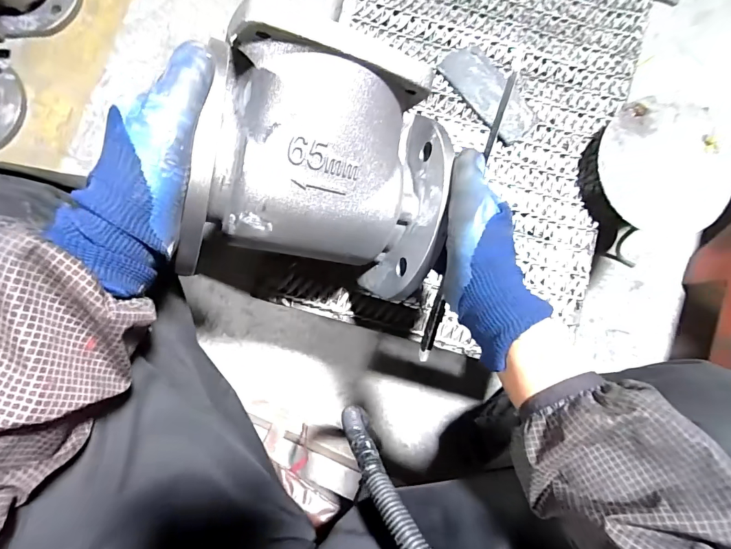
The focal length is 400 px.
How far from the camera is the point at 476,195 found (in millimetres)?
286

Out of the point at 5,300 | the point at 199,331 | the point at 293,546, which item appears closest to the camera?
the point at 5,300

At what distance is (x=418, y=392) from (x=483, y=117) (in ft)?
1.44

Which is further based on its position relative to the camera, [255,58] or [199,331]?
[199,331]

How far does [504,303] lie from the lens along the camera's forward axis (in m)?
0.27

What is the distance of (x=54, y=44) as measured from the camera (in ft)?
2.19

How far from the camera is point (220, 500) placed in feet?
0.99

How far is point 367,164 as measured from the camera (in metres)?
0.31

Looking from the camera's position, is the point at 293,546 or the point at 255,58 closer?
the point at 255,58

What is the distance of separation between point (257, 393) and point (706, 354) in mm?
716

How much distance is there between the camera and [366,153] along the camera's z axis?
306 mm

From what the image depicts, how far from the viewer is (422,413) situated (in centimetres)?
67.9

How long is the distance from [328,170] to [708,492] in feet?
0.94

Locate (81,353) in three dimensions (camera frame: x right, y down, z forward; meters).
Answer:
(-0.147, 0.041, 0.206)

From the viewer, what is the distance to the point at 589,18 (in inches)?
20.48

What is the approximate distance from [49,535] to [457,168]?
1.185ft

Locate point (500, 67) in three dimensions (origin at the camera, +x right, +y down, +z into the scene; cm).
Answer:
(17.5, -26.8, 51.4)

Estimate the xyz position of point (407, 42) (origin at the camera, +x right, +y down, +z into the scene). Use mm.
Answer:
(54, -297, 510)

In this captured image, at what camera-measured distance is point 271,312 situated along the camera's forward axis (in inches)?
26.17

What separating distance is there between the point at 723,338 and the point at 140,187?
78.5 cm

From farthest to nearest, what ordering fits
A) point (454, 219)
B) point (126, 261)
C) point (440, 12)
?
point (440, 12)
point (454, 219)
point (126, 261)

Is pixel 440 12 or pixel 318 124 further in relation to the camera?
pixel 440 12

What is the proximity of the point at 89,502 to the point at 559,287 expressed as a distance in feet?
1.62
